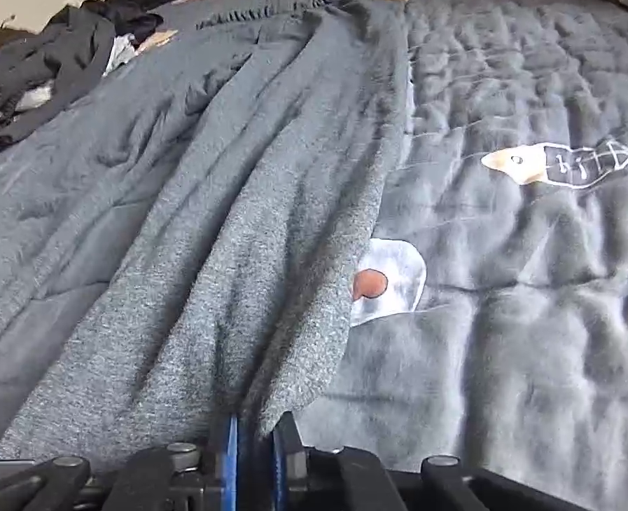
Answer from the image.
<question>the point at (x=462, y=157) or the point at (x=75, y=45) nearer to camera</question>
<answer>the point at (x=462, y=157)</answer>
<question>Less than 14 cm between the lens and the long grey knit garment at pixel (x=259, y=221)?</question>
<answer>nope</answer>
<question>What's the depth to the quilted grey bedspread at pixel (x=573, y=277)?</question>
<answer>~23.6 cm</answer>
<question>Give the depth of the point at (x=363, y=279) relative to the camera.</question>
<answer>~27.6 cm</answer>
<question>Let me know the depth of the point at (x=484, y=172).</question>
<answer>~32.3 cm</answer>
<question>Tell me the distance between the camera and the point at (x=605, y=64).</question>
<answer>~39.9 cm</answer>
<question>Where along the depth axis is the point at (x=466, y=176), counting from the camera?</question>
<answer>~32.4 cm</answer>
